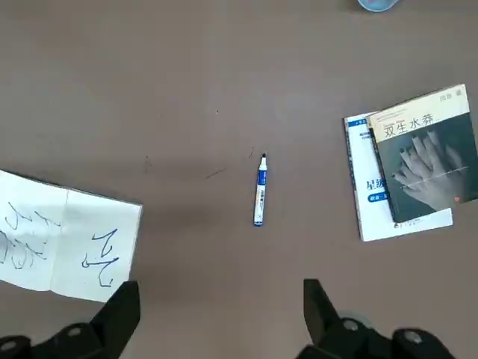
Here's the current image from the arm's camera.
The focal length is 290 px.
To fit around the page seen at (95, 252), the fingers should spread 13.9cm.
